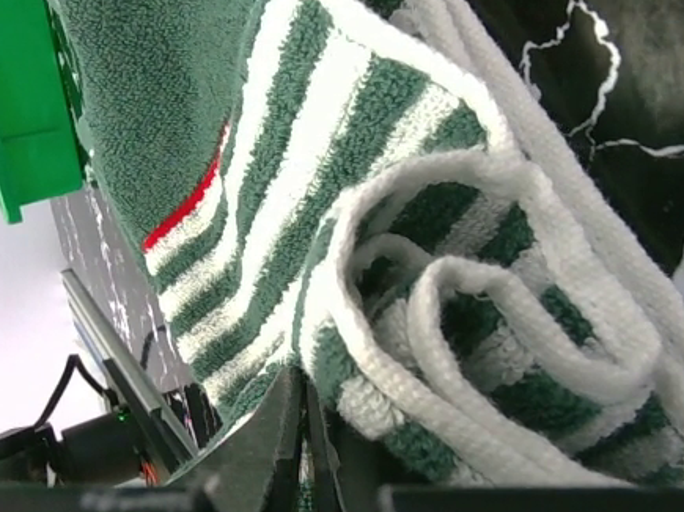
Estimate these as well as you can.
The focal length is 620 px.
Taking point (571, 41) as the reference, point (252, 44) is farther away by 3 cm.
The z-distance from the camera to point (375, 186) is 11 cm.
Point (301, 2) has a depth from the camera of 12 cm.
